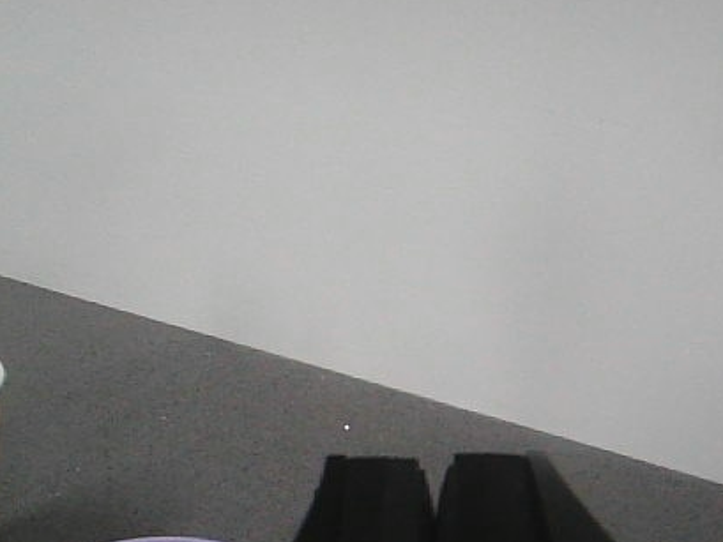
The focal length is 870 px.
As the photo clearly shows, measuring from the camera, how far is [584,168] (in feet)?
2.07

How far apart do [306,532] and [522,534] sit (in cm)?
2.4

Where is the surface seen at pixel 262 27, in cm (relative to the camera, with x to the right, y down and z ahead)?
(-8.1, -20.3, 74.2)

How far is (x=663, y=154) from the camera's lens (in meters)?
0.60

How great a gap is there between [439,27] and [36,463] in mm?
422

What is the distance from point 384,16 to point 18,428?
408 millimetres

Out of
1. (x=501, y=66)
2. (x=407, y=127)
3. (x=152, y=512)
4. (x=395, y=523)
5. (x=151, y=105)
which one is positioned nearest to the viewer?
(x=395, y=523)

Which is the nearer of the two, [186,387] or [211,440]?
[211,440]

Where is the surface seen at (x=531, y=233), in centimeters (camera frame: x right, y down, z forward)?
(13.0, -2.9, 66.3)

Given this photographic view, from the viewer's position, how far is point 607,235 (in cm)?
63.4

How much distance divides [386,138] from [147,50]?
0.816 ft

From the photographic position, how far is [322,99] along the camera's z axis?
0.73 m

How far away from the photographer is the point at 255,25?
74.5 centimetres

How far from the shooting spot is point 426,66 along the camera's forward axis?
2.220 feet

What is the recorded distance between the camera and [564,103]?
62.9cm

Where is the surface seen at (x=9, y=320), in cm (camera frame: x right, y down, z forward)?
(-32.5, 4.7, 84.8)

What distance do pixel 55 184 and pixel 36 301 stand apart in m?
0.12

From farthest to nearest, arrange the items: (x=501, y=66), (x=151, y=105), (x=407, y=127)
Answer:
(x=151, y=105) > (x=407, y=127) > (x=501, y=66)

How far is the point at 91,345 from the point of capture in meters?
0.80

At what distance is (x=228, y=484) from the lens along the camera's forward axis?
59.3 cm

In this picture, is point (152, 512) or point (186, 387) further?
point (186, 387)

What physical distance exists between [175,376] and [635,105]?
0.43m
